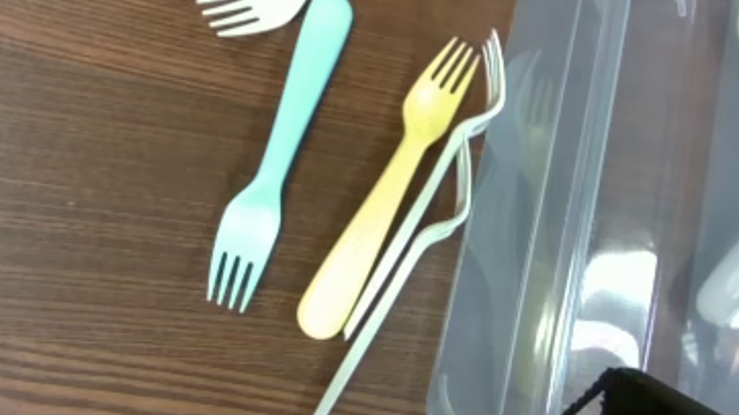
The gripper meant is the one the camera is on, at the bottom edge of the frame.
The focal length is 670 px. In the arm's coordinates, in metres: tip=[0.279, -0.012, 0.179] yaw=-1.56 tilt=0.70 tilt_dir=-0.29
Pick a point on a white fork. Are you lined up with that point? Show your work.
White fork: pixel (258, 7)
Spot straight below the gripper: (170, 337)
Offset right in the image ≈ 0.035 m
Offset up in the image ≈ 0.152 m
Image right, in the arm's axes = (cos(yaw), sin(yaw)) = (cos(-1.56), sin(-1.56)) = (0.011, -1.000)
Image up, in the arm's axes = (-sin(yaw), cos(yaw)) = (1.000, 0.011)
Move = offset right · image right + offset up · image up = 0.035 · (0.011, -1.000) + 0.152 · (1.000, 0.011) = (0.152, -0.033) m
Target = tip + move = (0.279, -0.012) + (0.152, -0.033) = (0.431, -0.045) m
Length of the move = √(0.152² + (-0.033)²) = 0.156 m
Lined up (within 0.02 m)? 0.156 ≥ 0.02, so no
